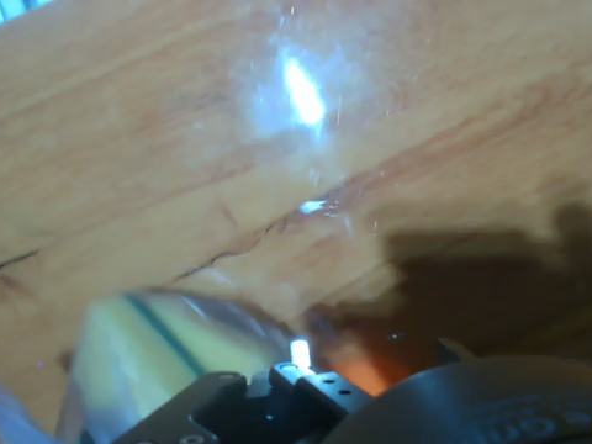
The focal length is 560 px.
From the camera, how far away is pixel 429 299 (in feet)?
1.36

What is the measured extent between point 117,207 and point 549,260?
320 millimetres

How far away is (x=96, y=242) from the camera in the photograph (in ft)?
1.40

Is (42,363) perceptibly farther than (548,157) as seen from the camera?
Yes

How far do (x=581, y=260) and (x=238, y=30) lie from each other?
0.29 metres

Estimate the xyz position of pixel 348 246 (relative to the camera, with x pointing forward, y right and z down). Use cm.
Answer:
(41.4, 3.9, 1.8)

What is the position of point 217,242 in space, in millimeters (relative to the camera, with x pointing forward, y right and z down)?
(421, -59, 15)

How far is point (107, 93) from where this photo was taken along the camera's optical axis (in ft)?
1.36

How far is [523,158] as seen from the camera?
0.40 meters

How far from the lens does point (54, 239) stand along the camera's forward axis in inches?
16.89

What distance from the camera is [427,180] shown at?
1.329ft

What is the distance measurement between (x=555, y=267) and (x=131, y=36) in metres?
0.35

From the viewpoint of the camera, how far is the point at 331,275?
417mm

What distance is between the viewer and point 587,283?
40.6cm

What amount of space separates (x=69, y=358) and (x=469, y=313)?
1.019 feet

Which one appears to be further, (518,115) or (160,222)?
(160,222)

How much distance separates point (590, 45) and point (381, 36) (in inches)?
5.52

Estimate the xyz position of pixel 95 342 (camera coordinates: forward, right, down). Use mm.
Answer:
(428, -155, 93)

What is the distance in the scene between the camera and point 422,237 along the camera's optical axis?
0.41m

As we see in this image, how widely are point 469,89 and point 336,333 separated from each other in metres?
0.20
